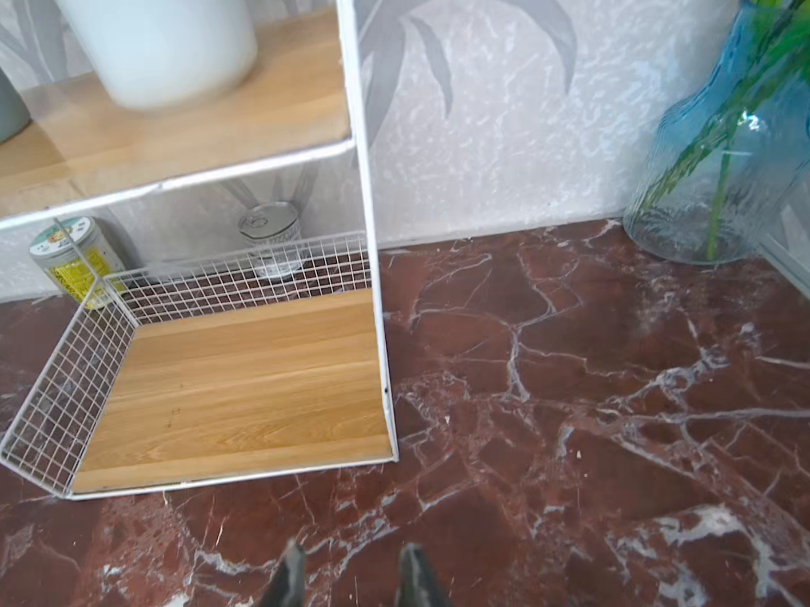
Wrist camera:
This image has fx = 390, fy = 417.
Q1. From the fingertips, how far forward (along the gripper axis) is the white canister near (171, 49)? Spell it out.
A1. five inches

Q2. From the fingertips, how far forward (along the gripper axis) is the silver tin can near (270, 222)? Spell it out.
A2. sixteen inches

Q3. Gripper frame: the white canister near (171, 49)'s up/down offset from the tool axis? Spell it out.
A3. up by five inches

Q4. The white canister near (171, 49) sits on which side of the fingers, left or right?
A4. left

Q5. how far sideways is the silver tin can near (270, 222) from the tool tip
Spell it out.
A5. left by four inches

